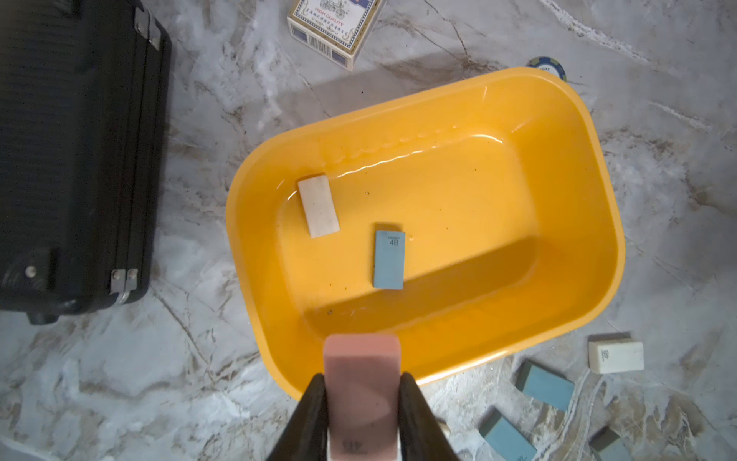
Of the blue eraser at 389,259 and the pink eraser at 360,379, the one farther from the camera is the blue eraser.
Measured across, the blue eraser at 389,259 comes to 2.5 cm.
The segment joining the pink eraser at 360,379 and the card pack at 334,28 has a length of 23.4 cm.
The width across the white eraser at 319,208 works out to 2.5 cm.
The box at 574,191 is approximately 16.3 cm in width.
